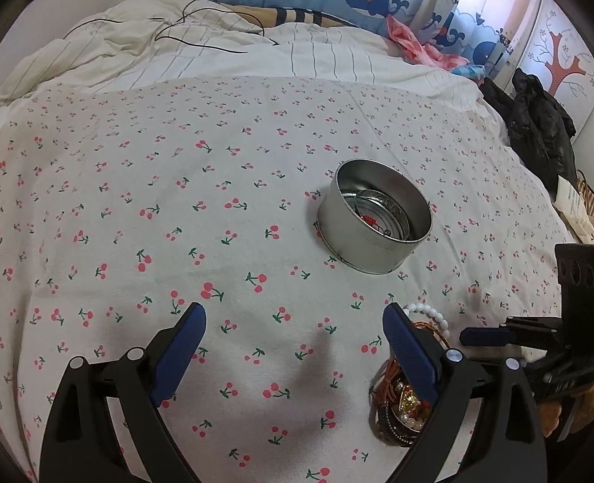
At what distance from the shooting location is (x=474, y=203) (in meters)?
0.270

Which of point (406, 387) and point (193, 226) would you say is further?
point (193, 226)

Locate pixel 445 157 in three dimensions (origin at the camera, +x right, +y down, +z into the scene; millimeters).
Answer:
(252, -142, 325)

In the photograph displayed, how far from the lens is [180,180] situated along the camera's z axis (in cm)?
19.9

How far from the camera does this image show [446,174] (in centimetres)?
29.9

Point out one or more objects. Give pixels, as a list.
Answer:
- round tin (375, 225)

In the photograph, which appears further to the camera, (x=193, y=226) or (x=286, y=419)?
(x=193, y=226)

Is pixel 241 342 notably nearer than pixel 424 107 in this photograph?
Yes

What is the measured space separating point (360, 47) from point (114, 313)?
954 millimetres

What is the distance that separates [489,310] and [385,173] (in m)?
0.200

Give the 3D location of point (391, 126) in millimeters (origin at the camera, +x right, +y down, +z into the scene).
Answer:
(161, -196, 347)

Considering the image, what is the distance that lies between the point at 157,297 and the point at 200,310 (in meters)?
0.073

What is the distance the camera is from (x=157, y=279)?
0.156m

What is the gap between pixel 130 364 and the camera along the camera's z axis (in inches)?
2.33

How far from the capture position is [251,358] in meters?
0.145

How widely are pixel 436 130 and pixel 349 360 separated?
1.508 ft

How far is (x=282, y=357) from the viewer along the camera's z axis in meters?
0.148

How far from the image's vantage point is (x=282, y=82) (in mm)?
358
